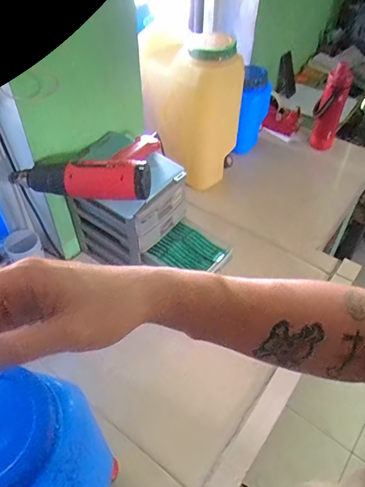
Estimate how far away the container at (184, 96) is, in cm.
107.6
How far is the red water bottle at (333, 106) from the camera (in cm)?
123.0
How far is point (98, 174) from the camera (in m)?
0.734
